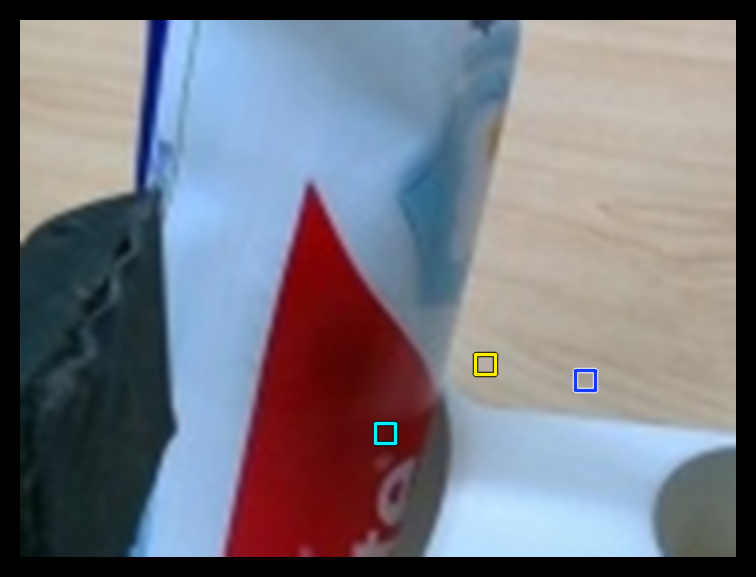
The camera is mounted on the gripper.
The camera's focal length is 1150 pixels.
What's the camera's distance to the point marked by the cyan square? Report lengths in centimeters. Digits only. 12.7
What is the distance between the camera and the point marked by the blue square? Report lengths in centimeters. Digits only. 25.6
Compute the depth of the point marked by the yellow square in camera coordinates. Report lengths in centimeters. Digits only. 26.3
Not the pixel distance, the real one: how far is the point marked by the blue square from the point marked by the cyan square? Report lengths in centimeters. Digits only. 13.6
